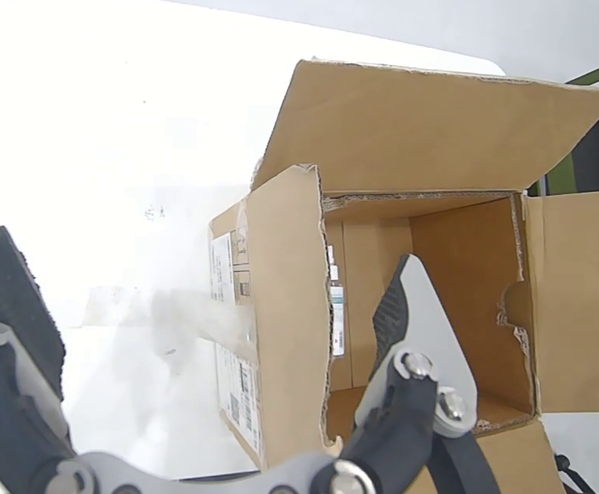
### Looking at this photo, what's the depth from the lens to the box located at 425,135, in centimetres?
31.8

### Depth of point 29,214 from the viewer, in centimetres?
36.1

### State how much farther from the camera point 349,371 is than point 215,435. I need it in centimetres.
7.6

